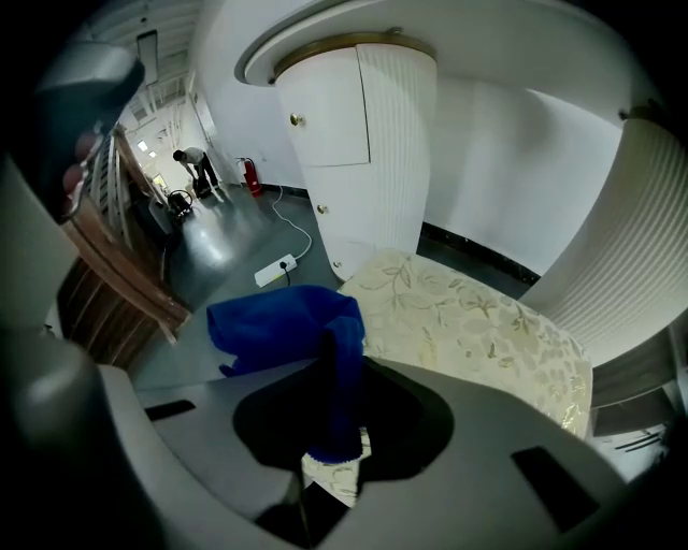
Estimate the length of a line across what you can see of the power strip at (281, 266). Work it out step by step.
True size ≈ 23.2 cm
Endpoints: (256, 281), (295, 259)
Size in pixels = √((295 - 256)² + (281 - 259)²) = 45 px
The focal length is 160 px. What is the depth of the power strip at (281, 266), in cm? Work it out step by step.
Distance from the camera = focal length · true size / size in pixels = 160 · 23.2 / 45 = 82.5 cm
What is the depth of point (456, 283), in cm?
15.0
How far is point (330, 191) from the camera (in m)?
0.370
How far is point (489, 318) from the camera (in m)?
0.120
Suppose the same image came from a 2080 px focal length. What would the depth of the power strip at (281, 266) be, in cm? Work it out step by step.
Distance from the camera = focal length · true size / size in pixels = 2080 · 23.2 / 45 = 1072.4 cm
